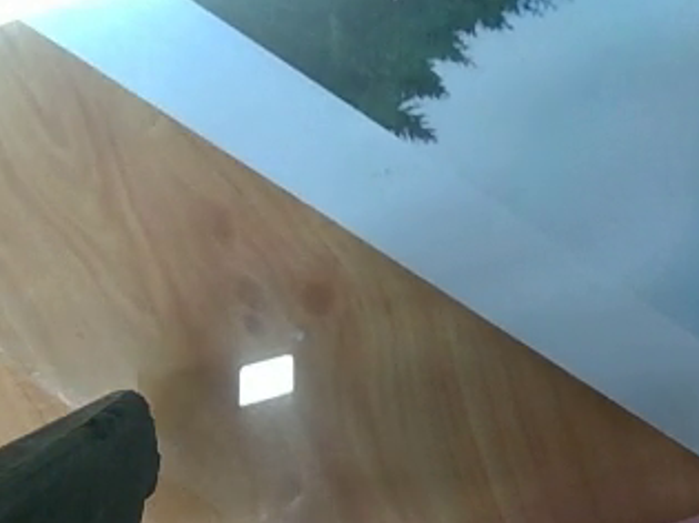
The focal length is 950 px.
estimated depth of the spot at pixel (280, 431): 16.0 centimetres.
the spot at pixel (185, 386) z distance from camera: 16.0 centimetres.
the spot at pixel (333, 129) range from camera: 14.6 centimetres.
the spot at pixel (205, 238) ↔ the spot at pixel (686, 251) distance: 7.6 centimetres.
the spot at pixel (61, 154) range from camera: 15.3 centimetres.
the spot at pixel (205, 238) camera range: 15.4 centimetres.
